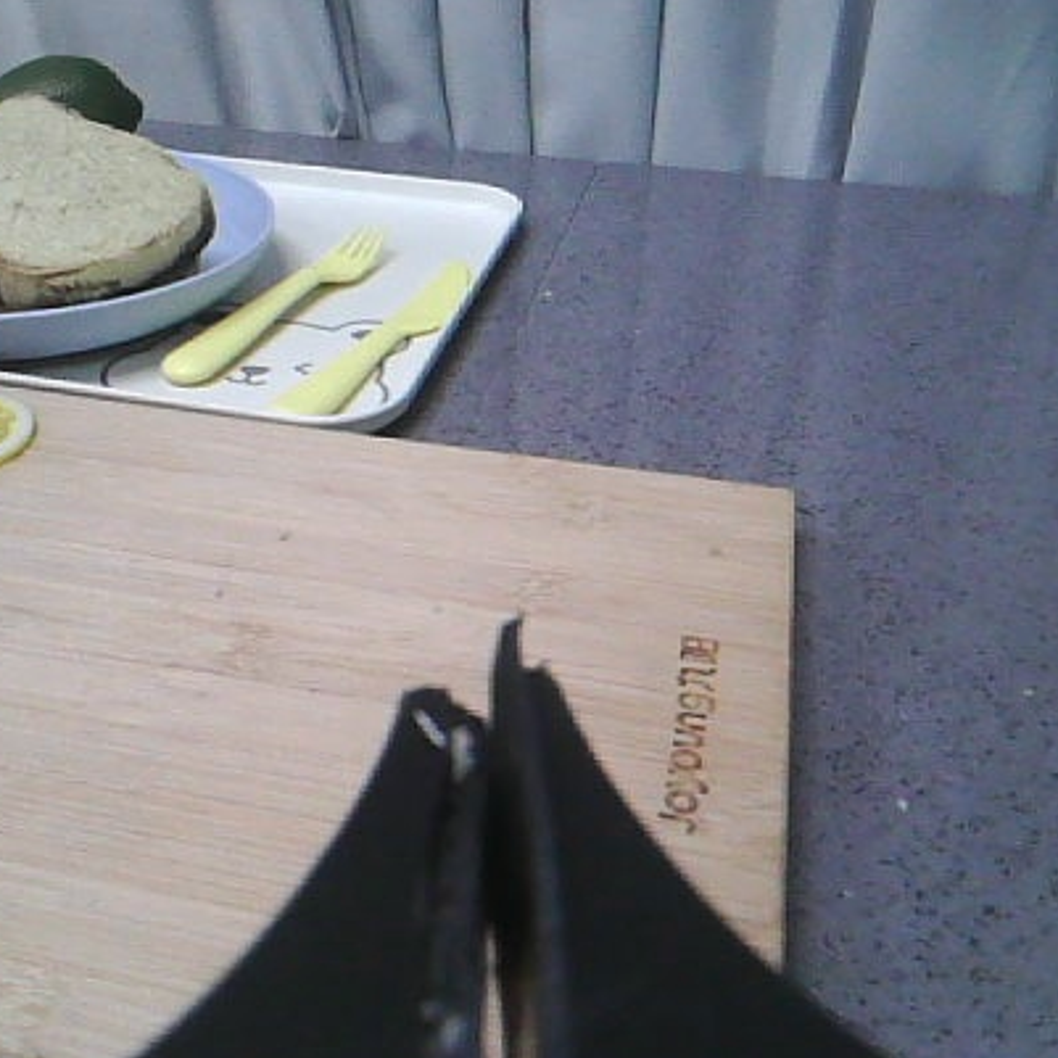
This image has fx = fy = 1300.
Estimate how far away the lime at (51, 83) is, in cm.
64.5
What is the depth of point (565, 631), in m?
0.356
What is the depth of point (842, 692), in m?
0.360
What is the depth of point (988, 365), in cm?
54.4
